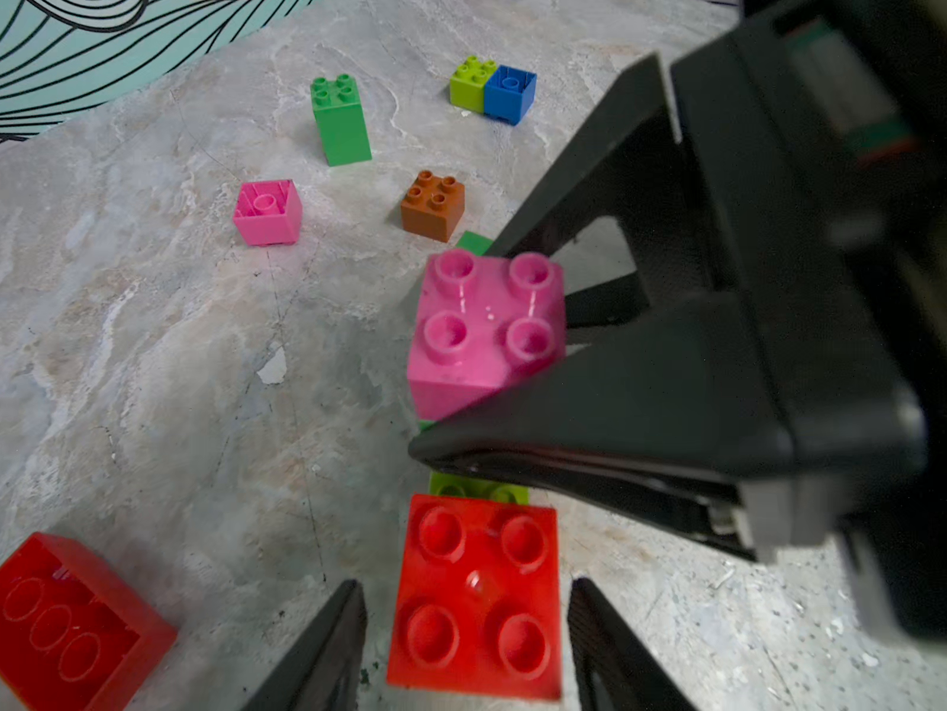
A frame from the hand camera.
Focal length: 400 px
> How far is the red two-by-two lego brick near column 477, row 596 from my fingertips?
2.1 centimetres.
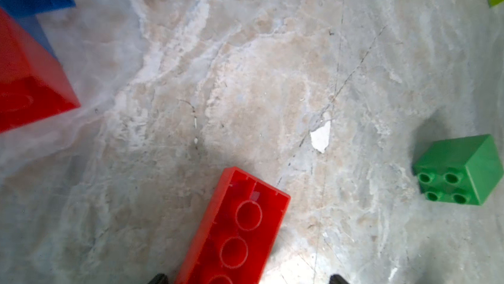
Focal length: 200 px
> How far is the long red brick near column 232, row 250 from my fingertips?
1.9 centimetres.
